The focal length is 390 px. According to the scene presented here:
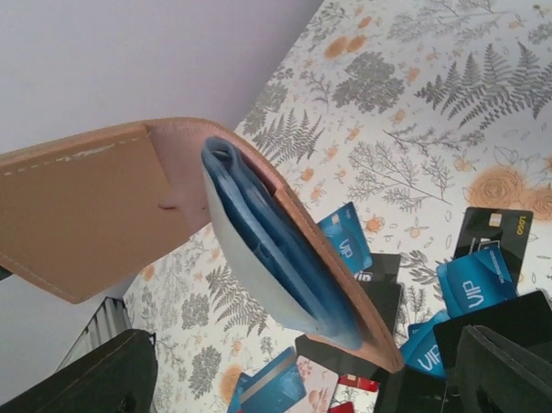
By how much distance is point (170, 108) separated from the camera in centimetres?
67.9

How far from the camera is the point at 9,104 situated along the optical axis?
22.69 inches

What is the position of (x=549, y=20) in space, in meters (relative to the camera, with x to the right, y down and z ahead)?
(0.259, -0.177, 0.354)

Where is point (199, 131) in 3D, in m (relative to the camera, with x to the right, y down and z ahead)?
(-0.021, -0.021, 0.110)

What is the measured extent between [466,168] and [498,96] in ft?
0.259

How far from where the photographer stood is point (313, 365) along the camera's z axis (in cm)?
37.5

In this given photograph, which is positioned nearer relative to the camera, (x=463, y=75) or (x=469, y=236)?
(x=469, y=236)

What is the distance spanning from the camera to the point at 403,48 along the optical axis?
19.01 inches

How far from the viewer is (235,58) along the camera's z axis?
695 mm

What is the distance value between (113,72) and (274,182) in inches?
23.97

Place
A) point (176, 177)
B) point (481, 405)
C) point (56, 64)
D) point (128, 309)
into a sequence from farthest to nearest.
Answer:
1. point (128, 309)
2. point (56, 64)
3. point (176, 177)
4. point (481, 405)

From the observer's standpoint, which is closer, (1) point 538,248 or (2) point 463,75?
(1) point 538,248

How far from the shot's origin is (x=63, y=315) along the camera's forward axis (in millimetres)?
749

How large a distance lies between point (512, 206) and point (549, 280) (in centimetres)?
6.7

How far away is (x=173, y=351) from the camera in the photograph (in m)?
0.548

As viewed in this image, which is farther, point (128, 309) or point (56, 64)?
point (128, 309)

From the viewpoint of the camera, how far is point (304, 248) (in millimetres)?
101

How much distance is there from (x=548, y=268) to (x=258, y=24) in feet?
1.964

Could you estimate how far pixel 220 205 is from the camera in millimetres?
105

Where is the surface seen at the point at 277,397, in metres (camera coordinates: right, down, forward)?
(0.002, 0.191, 0.390)

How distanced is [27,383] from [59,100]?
545 mm

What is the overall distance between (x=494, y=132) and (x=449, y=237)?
10.7 cm

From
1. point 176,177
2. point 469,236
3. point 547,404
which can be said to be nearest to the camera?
point 547,404
